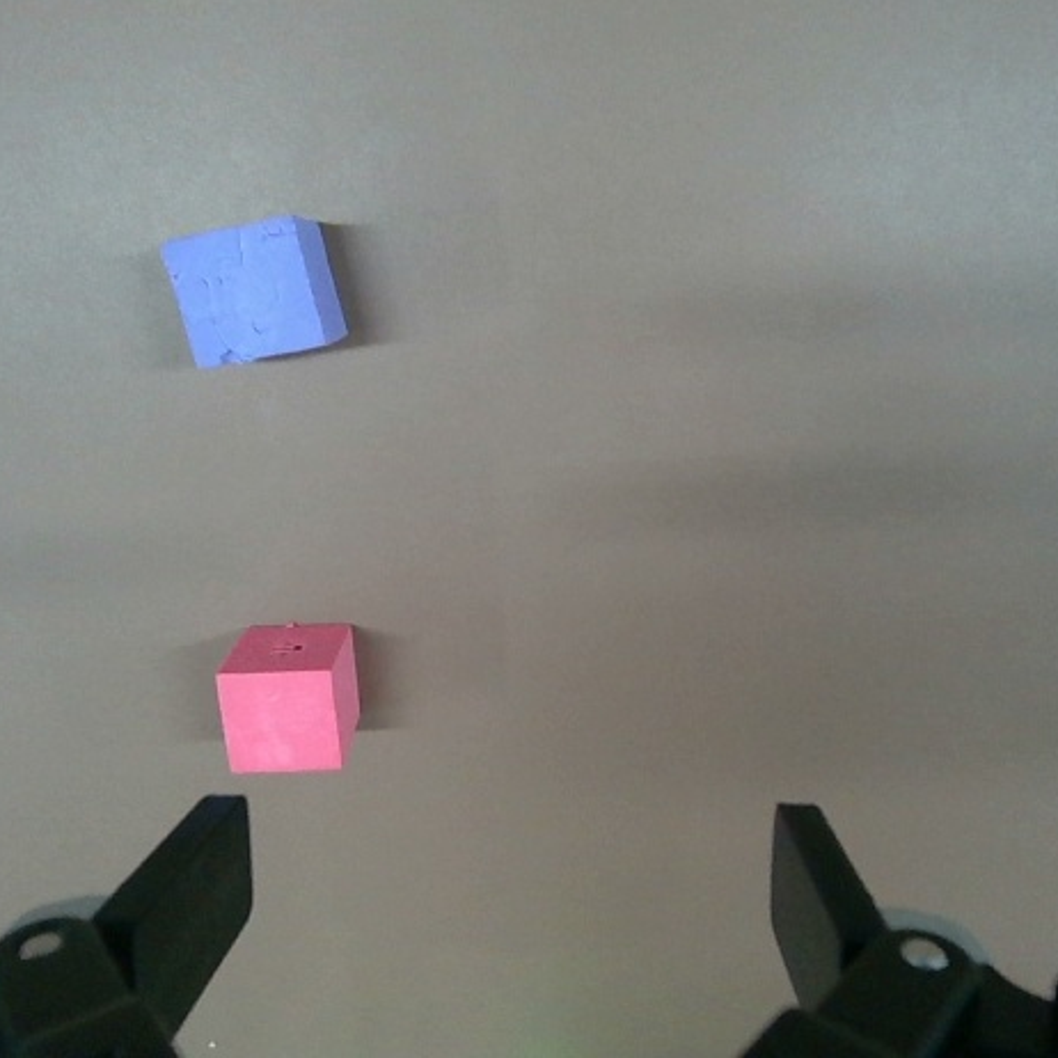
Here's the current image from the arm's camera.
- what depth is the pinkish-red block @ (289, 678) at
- 46.0 centimeters.
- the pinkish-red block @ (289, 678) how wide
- 7.4 centimeters.
